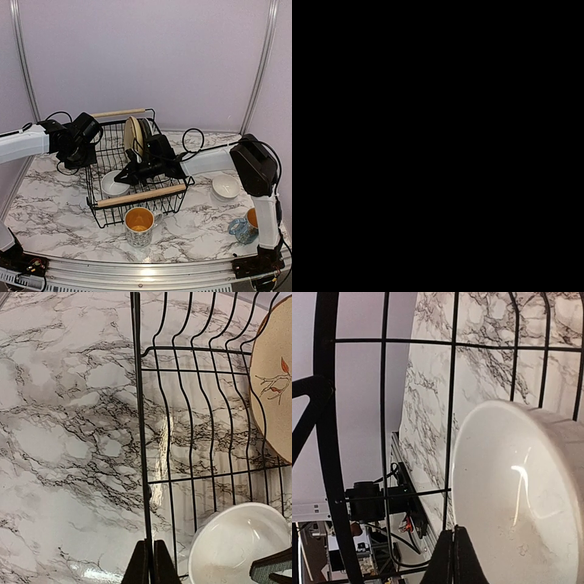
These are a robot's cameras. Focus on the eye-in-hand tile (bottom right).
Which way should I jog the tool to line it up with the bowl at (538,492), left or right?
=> right
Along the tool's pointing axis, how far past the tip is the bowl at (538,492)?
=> 5.3 centimetres
